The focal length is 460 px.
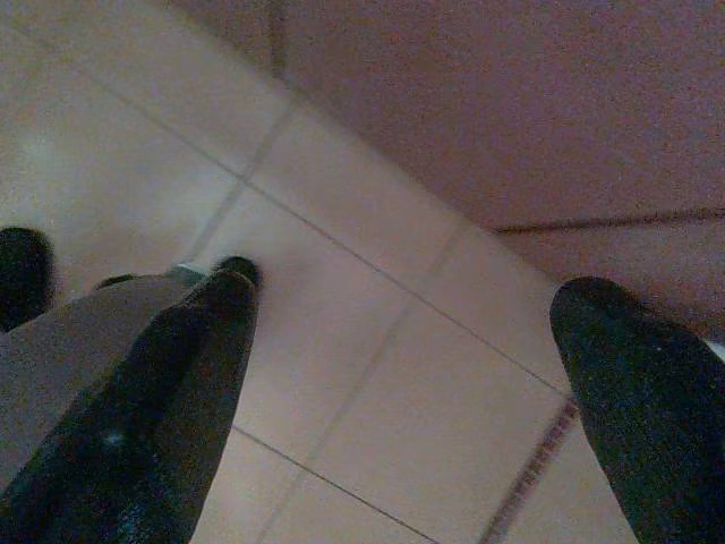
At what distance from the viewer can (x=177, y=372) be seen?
0.063m

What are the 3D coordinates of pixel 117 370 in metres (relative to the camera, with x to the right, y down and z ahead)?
(-0.034, 0.014, 0.063)

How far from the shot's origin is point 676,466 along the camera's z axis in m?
0.061

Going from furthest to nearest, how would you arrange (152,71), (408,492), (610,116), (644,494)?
(408,492) > (152,71) > (610,116) > (644,494)

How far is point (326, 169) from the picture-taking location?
61.3cm

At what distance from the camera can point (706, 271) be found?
1.179 ft

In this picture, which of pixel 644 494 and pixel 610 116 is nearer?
pixel 644 494

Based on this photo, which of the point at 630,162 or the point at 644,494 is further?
the point at 630,162

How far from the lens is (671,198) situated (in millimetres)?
299

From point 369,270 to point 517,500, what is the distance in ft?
1.378

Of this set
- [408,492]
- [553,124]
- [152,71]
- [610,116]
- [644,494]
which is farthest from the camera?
[408,492]

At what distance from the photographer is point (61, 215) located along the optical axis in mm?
579

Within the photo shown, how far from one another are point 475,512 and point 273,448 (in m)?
0.320

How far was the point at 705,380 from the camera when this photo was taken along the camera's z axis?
6.3 centimetres

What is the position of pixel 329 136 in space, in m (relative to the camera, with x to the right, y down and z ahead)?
(-0.043, -0.172, 0.608)

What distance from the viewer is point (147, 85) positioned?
1.888 feet

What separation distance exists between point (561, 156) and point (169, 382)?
13.57 inches

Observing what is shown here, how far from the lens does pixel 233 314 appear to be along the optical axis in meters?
0.084

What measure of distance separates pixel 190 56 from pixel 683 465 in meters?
0.651

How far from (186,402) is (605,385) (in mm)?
69

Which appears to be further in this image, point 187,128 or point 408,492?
point 408,492

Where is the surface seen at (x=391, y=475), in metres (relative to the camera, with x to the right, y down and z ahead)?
(0.044, 0.306, 0.664)

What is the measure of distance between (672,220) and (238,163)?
484mm
